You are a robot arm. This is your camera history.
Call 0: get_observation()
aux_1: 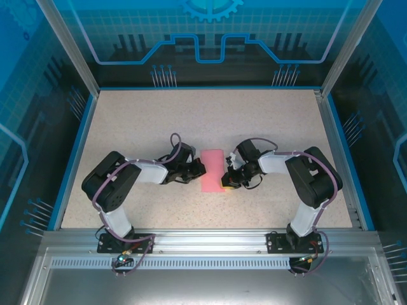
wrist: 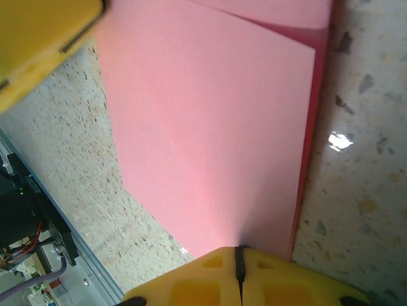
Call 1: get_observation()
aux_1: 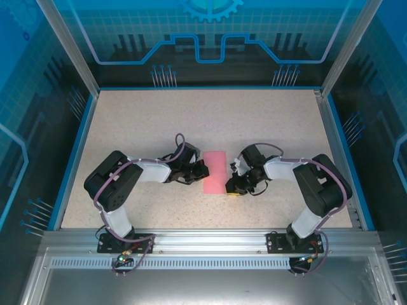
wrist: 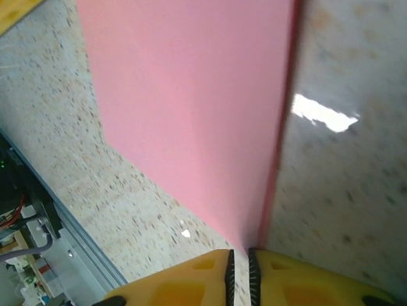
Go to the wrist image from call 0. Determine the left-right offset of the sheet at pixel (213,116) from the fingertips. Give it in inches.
Left by 0.3 in.
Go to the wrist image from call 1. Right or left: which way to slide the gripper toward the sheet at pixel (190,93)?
Left.
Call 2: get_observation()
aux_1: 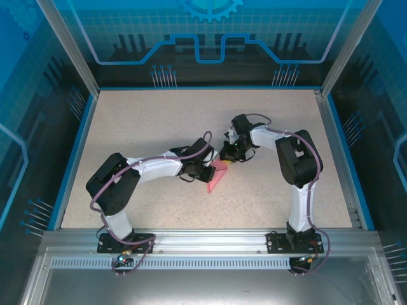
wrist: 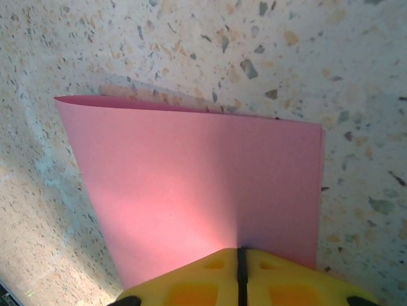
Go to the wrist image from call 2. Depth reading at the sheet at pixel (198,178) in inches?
3.5 in.
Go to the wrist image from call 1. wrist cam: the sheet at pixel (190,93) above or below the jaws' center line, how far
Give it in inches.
Up by 1.9 in.
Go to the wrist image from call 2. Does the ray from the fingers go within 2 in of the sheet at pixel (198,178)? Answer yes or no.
Yes.
